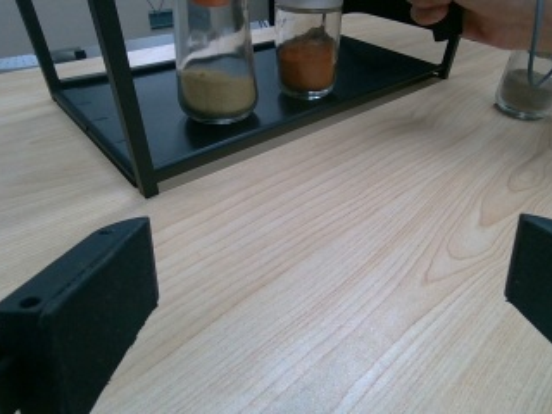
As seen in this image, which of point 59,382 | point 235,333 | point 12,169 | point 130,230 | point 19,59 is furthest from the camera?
point 19,59

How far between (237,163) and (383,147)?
13.8 cm

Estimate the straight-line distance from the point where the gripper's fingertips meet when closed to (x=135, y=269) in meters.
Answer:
0.054

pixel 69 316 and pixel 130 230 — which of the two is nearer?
pixel 69 316

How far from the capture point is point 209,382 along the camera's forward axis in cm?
17.7

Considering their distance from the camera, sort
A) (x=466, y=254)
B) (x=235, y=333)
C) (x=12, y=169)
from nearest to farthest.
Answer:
(x=235, y=333)
(x=466, y=254)
(x=12, y=169)

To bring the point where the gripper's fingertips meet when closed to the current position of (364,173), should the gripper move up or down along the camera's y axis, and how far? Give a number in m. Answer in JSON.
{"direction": "up", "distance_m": 0.036}

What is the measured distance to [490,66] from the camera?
54.5cm

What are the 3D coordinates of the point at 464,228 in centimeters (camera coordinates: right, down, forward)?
(13.6, 1.5, 26.2)

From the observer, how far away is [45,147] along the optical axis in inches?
13.33

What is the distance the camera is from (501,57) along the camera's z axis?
0.581m

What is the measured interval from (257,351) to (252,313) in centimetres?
2.3

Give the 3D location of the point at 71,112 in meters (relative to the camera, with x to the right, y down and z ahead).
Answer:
(-0.195, -0.090, 0.366)

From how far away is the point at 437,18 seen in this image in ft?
1.203

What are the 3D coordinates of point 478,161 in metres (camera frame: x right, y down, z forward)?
(0.185, -0.042, 0.333)

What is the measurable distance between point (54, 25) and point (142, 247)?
67.35 inches

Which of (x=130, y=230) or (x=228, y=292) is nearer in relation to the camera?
(x=130, y=230)

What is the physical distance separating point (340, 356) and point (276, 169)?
0.170m

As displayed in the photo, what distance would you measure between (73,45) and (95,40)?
8.6 cm

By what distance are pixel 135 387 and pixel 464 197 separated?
26.0 centimetres

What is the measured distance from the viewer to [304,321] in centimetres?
20.3

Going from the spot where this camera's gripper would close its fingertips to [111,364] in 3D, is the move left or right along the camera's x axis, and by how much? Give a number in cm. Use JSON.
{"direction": "left", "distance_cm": 4.7}

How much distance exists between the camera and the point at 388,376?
0.178 meters

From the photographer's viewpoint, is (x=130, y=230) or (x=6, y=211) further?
(x=6, y=211)

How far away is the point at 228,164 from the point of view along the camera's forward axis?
0.321 metres

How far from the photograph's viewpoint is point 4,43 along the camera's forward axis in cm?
137.4

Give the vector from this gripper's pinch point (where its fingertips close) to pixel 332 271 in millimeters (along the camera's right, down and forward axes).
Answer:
(20, 32, 117)
